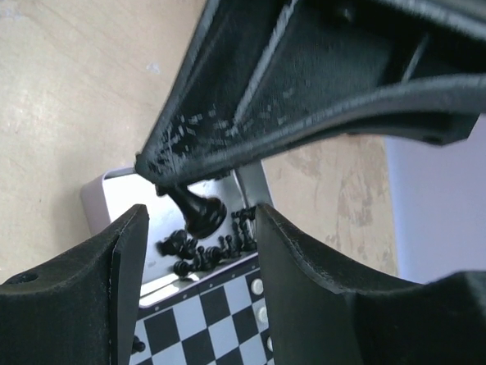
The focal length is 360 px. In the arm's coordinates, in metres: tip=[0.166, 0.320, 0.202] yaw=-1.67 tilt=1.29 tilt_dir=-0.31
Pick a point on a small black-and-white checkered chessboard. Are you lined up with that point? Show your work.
Small black-and-white checkered chessboard: pixel (202, 328)
Where the gripper would land if lowered vertically: (201, 210)
Offset right in the picture ≈ 0.132 m
Offset up in the picture ≈ -0.065 m
Picture right, in the arm's axes = (cos(yaw), sin(yaw)) = (cos(-1.67), sin(-1.67)) = (-0.099, -0.995)
Picture up, in the arm's axes = (-sin(yaw), cos(yaw)) = (0.995, -0.099)
Move = offset right · picture right + offset up · picture up = 0.132 · (-0.099, -0.995) + (-0.065) · (0.995, -0.099) = (-0.078, -0.125) m
Goal = tip + move = (0.166, 0.320) + (-0.078, -0.125) = (0.088, 0.195) m
Length of the move = √((-0.078)² + (-0.125)²) = 0.147 m
Lined up (within 0.02 m)? 0.147 ≥ 0.02, so no
